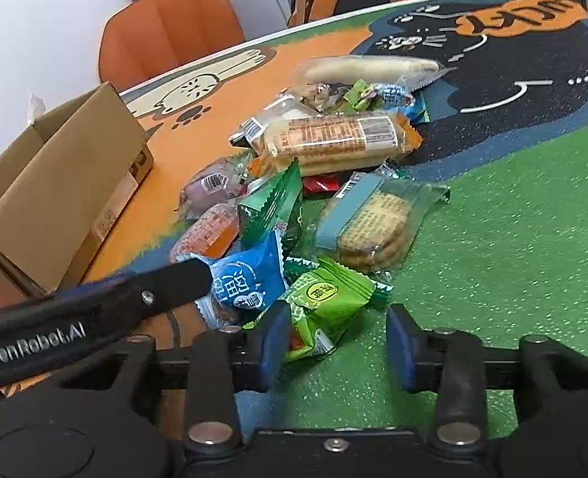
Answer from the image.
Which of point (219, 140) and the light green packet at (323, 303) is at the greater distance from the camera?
point (219, 140)
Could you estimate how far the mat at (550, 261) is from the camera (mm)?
around 167 mm
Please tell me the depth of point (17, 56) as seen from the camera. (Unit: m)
around 0.912 m
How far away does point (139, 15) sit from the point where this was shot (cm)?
around 115.4 cm
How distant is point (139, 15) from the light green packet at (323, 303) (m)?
around 1.344 m
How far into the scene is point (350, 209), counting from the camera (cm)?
around 21.7 cm
